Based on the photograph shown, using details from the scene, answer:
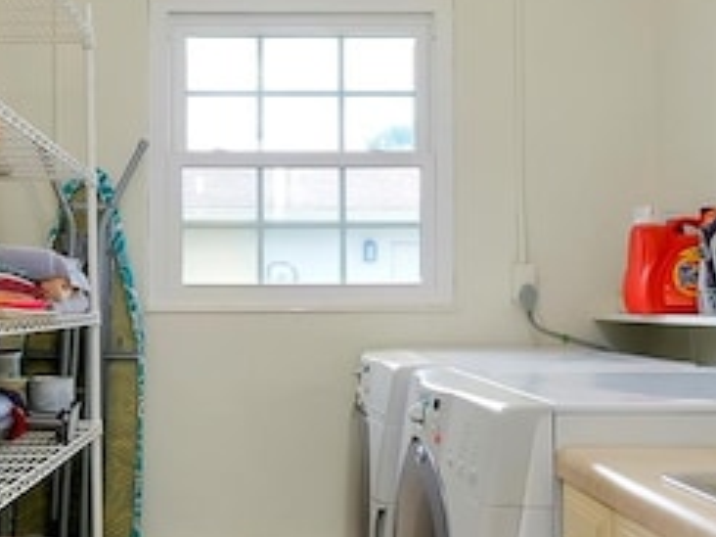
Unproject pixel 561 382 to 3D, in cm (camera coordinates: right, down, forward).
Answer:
(37, 22, 147)

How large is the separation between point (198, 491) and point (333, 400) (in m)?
0.52

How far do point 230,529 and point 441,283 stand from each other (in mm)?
1038

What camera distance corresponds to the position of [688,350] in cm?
236

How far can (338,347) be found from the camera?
94.6 inches

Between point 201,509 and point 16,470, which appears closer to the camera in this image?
point 16,470

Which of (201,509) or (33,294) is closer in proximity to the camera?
(33,294)

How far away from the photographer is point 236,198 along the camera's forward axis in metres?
2.44

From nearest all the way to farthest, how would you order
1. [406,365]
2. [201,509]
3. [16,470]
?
[16,470]
[406,365]
[201,509]

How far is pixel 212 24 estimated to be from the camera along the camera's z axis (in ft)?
7.97

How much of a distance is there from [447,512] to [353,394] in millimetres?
1086

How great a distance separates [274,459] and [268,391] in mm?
215

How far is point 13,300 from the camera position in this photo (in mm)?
1367

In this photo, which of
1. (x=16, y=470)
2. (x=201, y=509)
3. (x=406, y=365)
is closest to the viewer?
(x=16, y=470)

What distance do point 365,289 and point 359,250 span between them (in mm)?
131

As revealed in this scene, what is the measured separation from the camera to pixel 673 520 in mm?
832

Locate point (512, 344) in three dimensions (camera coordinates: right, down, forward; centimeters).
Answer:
(48, 25, 250)

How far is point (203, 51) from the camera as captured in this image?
245cm

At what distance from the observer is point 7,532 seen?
2.12 meters

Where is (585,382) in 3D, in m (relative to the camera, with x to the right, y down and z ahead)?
(0.42, 0.22, 1.49)

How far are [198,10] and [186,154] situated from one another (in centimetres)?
46

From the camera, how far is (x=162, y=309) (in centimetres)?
233

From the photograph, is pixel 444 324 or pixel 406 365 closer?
pixel 406 365
